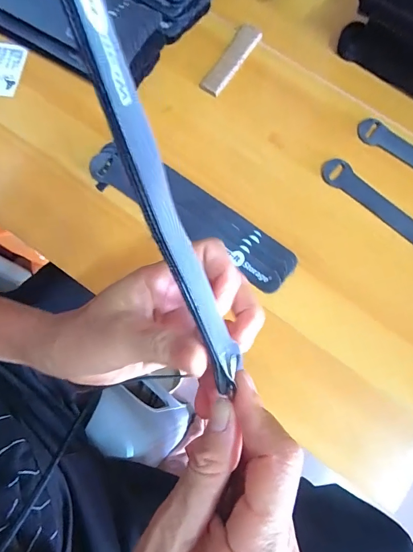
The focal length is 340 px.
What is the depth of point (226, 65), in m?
0.33
